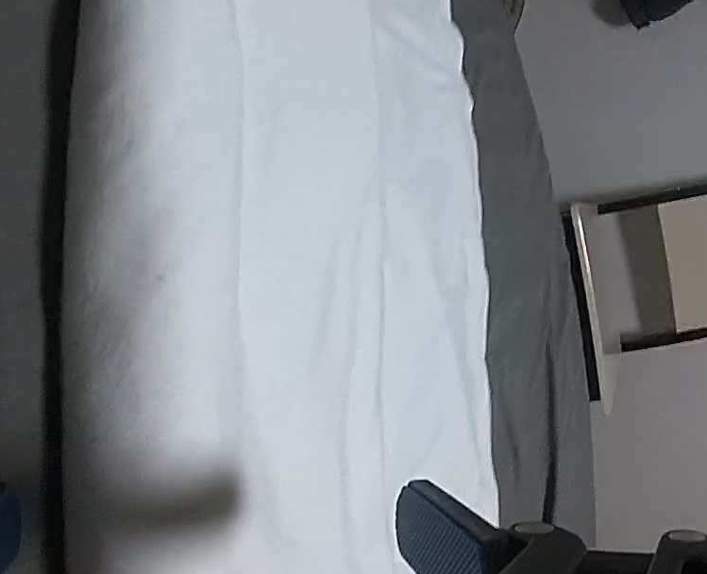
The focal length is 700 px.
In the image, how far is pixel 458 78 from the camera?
0.47 metres

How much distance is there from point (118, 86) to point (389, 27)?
0.768 ft

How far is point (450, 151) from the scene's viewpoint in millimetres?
415

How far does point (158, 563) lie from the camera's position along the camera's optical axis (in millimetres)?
141

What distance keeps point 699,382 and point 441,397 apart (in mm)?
1678

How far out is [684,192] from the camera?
1628 mm

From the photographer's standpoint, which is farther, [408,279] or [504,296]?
[504,296]

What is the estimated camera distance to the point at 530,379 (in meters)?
0.52

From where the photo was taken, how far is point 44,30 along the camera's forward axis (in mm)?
151

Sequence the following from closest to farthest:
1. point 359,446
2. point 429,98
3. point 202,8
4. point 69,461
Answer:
point 69,461 → point 202,8 → point 359,446 → point 429,98

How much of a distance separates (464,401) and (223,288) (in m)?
0.23

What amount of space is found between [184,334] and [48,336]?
3.1cm

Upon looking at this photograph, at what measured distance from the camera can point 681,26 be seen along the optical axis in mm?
1584

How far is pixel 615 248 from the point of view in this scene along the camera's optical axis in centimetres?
173.4

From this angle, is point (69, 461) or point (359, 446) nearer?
point (69, 461)

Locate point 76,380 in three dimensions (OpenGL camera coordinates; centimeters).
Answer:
(-6.0, -2.0, -14.3)

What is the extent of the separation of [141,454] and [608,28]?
1832mm

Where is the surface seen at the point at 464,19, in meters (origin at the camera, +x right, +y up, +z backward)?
(0.095, 0.212, -0.525)

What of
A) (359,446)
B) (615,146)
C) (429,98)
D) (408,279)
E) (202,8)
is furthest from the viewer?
(615,146)

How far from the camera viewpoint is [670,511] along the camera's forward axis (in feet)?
5.98

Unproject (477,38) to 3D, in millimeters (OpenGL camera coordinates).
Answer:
(108, 203, -546)

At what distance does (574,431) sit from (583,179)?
1.26 meters
